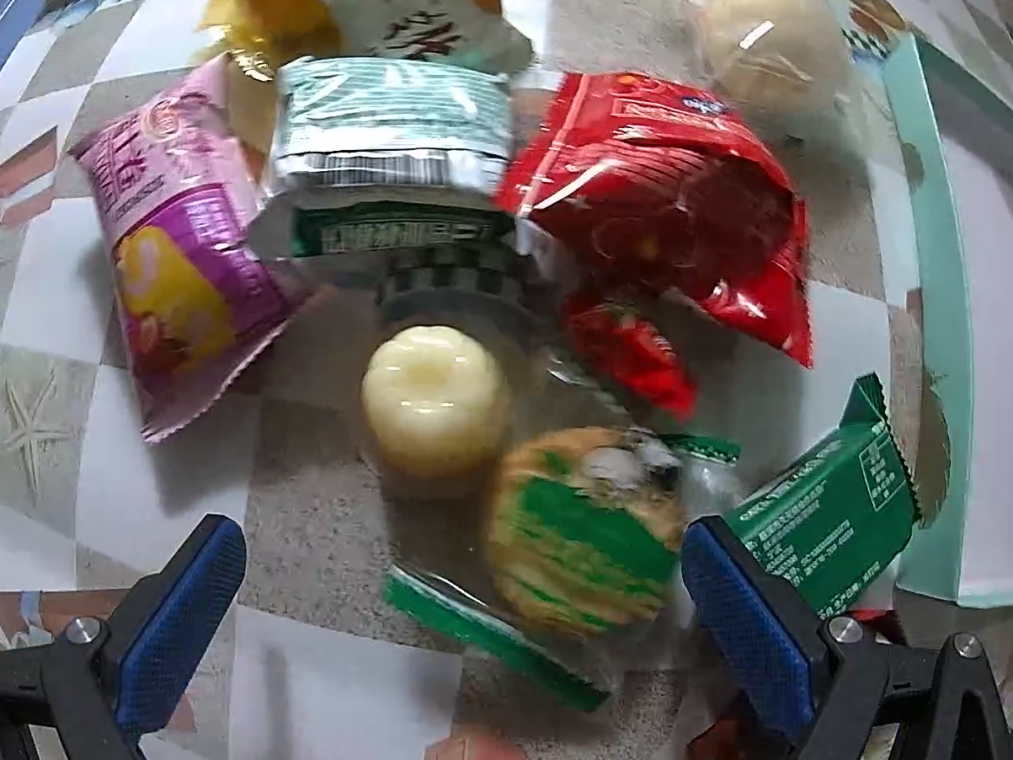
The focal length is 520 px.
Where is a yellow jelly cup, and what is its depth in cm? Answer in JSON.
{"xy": [432, 412], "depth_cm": 10.1}
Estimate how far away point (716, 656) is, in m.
0.12
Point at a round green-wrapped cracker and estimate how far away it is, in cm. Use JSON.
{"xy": [580, 535], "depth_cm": 10.9}
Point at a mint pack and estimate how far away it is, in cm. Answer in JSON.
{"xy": [391, 138], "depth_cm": 11.0}
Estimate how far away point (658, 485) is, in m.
0.11
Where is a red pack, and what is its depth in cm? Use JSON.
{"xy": [664, 213], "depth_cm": 11.0}
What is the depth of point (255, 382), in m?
0.14
